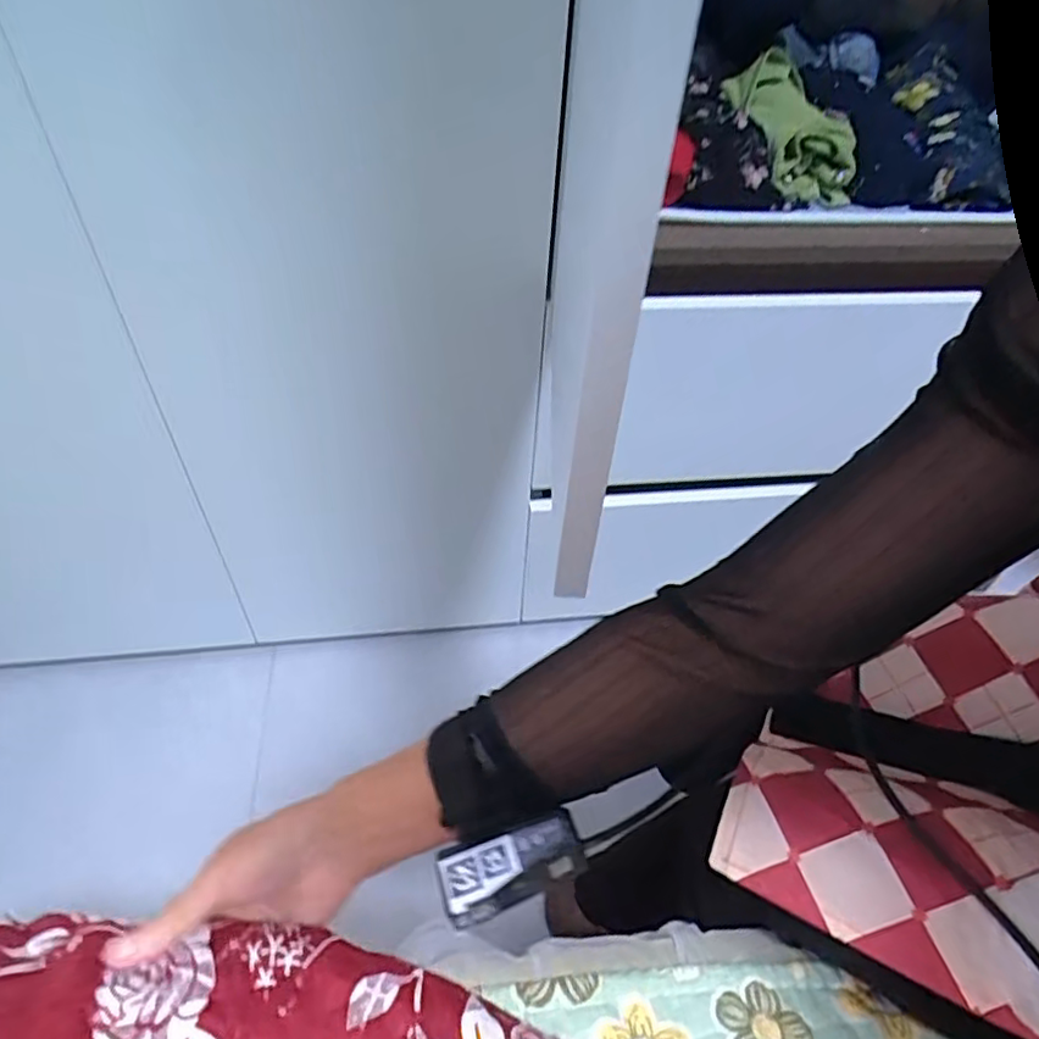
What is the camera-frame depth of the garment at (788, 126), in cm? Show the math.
Edges: (761, 54), (844, 205)
True size across the line of sight ≈ 18.0 cm
Size in pixels = √((844 - 761)² + (205 - 54)²) = 172 px
Focal length ≈ 680 px
Depth = focal length · true size / size in pixels = 680 · 18.0 / 172 = 71.2 cm
